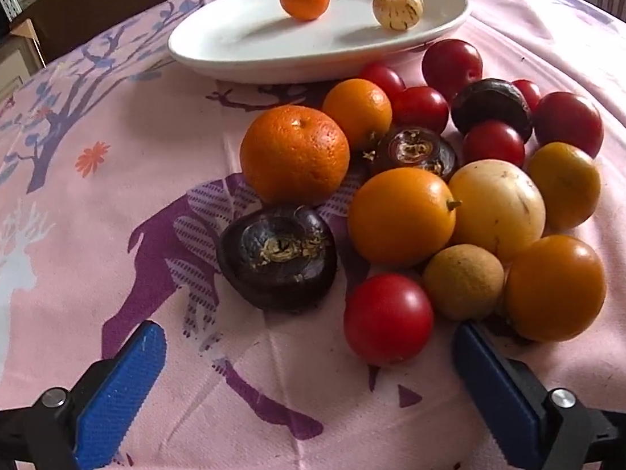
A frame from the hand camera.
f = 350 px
gripper opening for the red plum located at x=388, y=318:
2.8 centimetres
range the striped pale fruit located at x=399, y=9 to the pink deer-print tablecloth located at x=27, y=170:
34.1 centimetres
nearer of the dark purple fruit located at x=278, y=262 and the striped pale fruit located at x=399, y=9:
the dark purple fruit
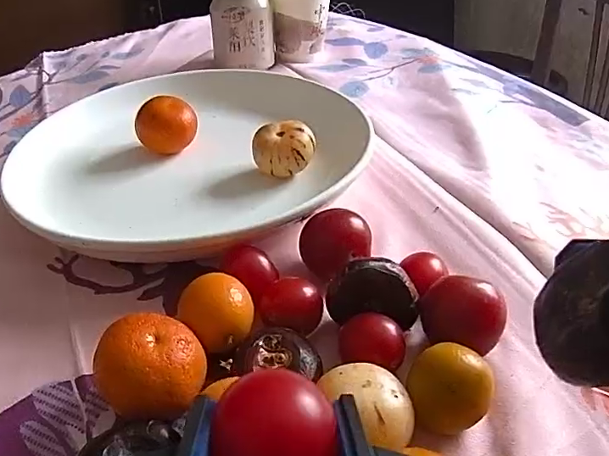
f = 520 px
gripper opening for the pale striped fruit located at x=282, y=150:
4.0 centimetres
range the can located at x=242, y=27 to the paper cup located at x=298, y=20:
6.4 centimetres
nearer of the red tomato located at x=273, y=434 and the can located at x=242, y=27:
the red tomato
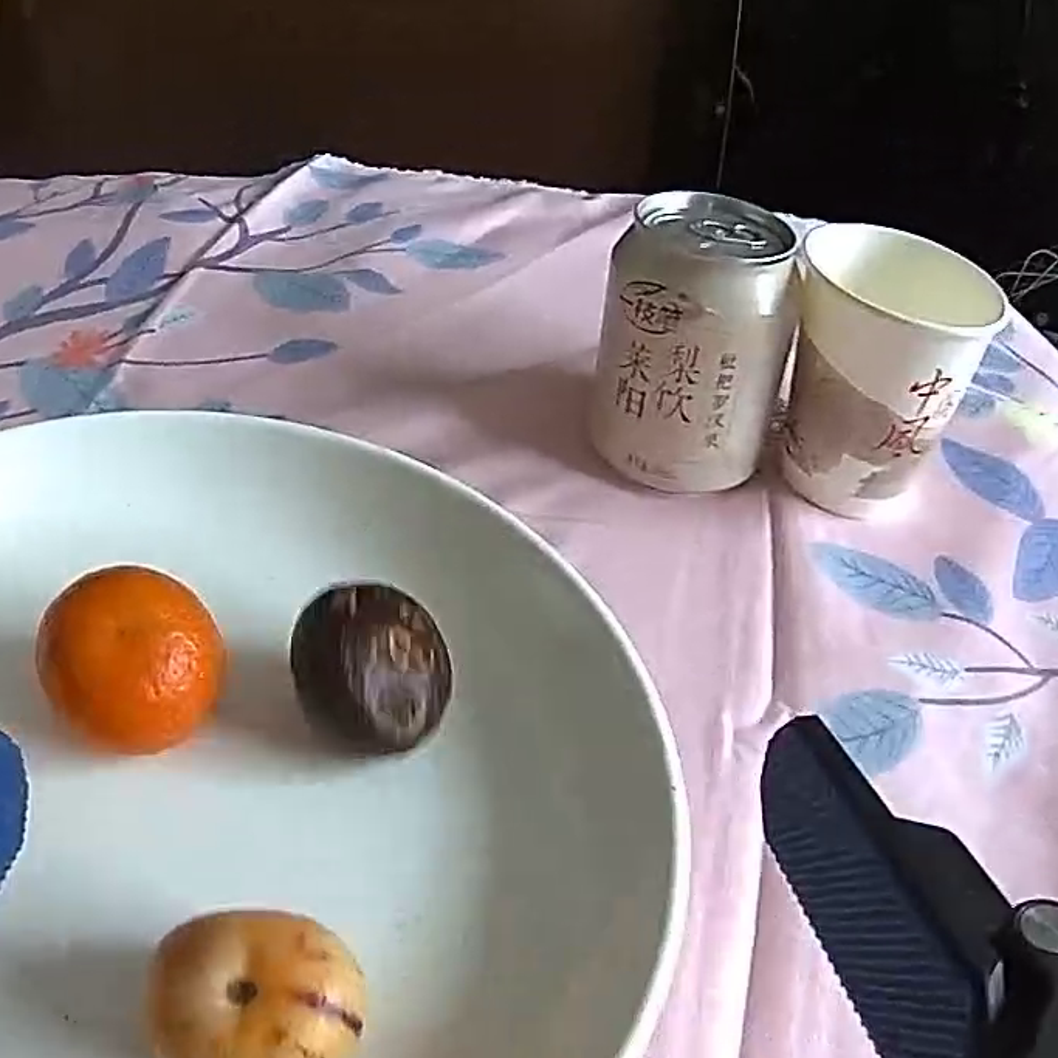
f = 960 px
range the orange mandarin located at x=130, y=657 to the drink can located at x=688, y=360:
18.4 centimetres
nearer of the white plate located at x=546, y=959 and the drink can located at x=688, y=360:
the white plate
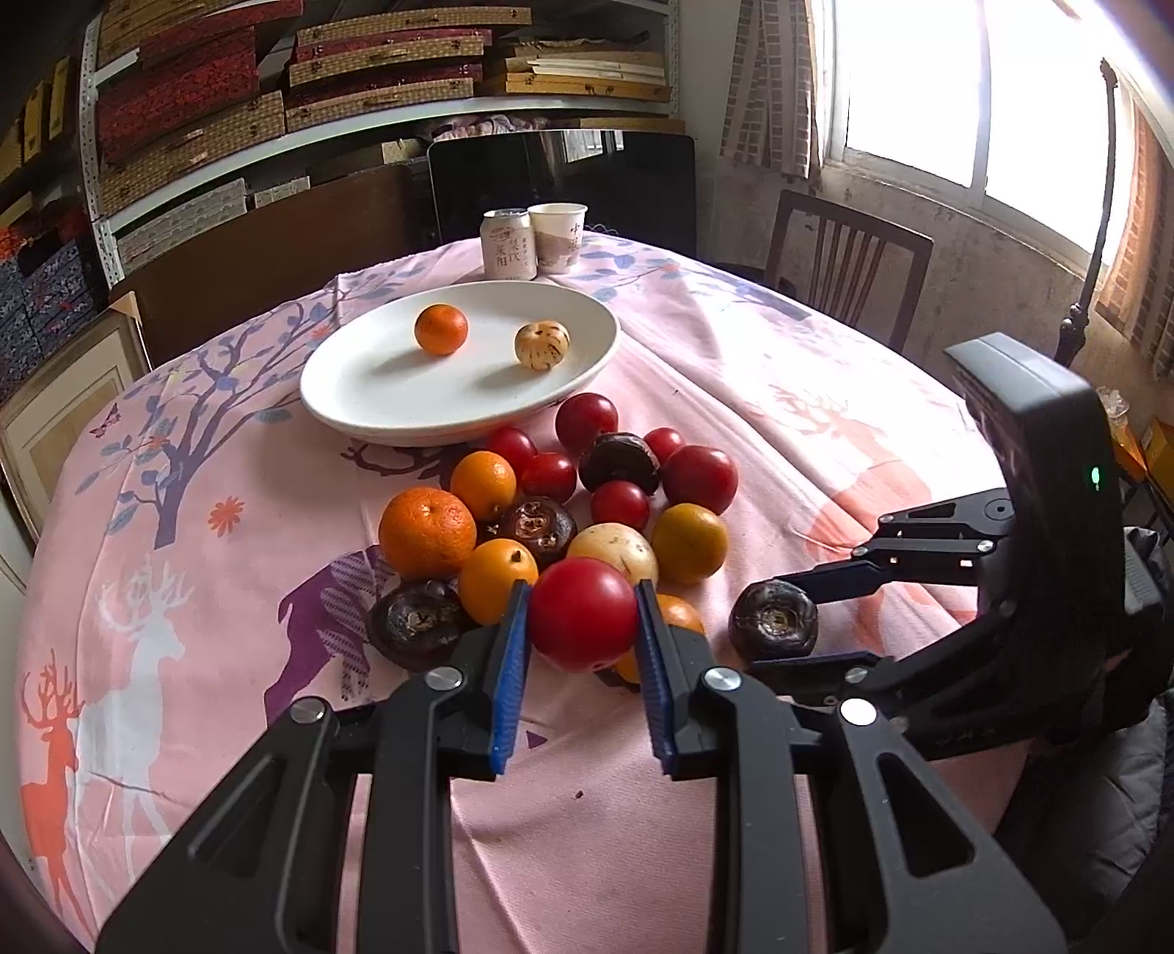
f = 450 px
range the pink deer-print cloth located at x=808, y=412 to the can located at x=505, y=244:
36.9 centimetres
nearer of the white plate located at x=381, y=387 and the can located at x=505, y=244:
the white plate
